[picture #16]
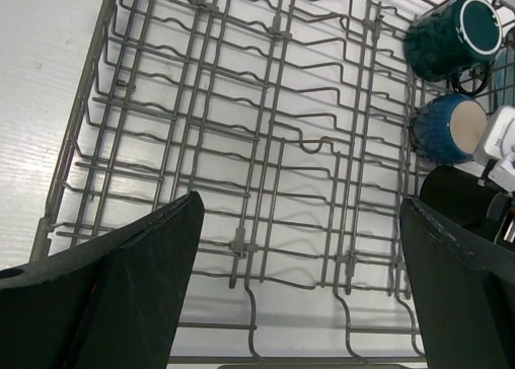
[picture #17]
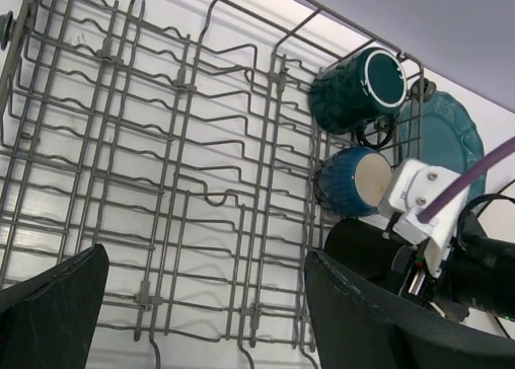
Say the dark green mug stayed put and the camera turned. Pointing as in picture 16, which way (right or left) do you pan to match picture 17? Right
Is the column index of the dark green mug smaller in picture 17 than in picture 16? Yes
